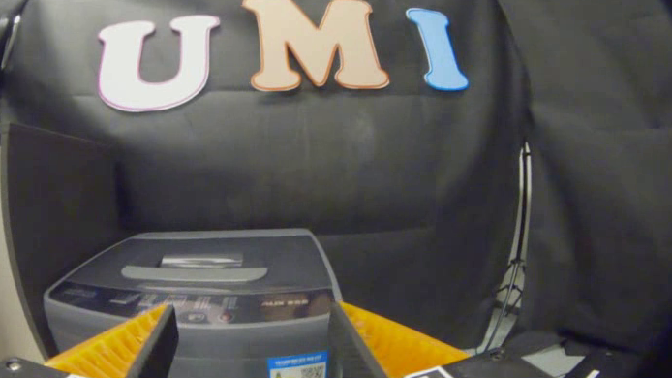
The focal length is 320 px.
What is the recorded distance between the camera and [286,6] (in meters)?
0.421

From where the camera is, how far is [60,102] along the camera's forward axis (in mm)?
335

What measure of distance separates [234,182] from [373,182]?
8.07 inches

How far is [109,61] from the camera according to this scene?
351mm

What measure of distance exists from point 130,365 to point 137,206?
39.1 centimetres

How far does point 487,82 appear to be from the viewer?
1.759ft

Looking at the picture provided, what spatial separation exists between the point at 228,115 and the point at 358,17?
286mm

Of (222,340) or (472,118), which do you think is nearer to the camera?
(222,340)

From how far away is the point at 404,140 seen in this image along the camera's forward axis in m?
0.491

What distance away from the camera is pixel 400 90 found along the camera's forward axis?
1.589 feet

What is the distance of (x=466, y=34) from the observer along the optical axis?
519mm

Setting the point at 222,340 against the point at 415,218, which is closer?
the point at 222,340

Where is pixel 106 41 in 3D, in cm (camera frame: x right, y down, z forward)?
(-34.0, -26.9, 34.4)

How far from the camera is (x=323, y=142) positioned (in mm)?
458

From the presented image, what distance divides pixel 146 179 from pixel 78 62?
0.256m

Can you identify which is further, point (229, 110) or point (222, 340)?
point (229, 110)

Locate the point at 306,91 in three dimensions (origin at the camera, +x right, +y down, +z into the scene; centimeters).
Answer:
(-3.8, -16.3, 44.5)
